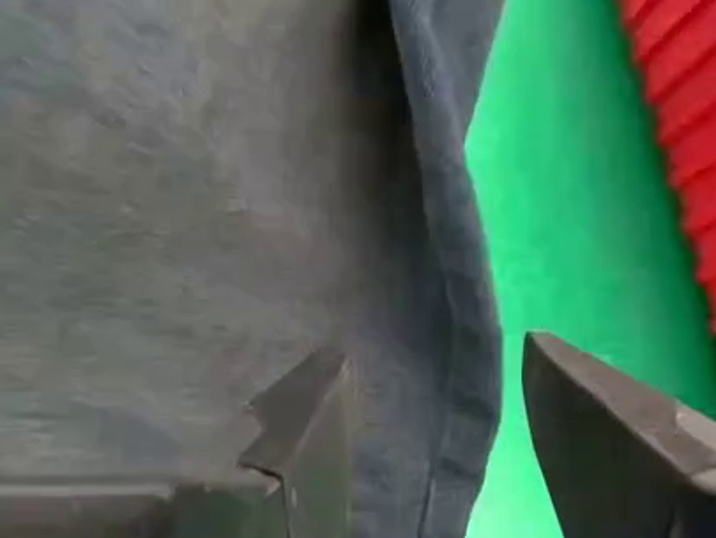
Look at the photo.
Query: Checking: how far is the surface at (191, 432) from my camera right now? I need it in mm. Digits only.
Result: 193
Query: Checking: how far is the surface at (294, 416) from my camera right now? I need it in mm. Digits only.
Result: 71
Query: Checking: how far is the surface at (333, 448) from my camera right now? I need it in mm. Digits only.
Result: 83
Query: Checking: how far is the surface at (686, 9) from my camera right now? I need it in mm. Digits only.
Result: 351
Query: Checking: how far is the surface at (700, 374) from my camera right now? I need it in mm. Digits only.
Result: 330
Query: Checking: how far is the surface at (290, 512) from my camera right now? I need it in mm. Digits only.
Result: 61
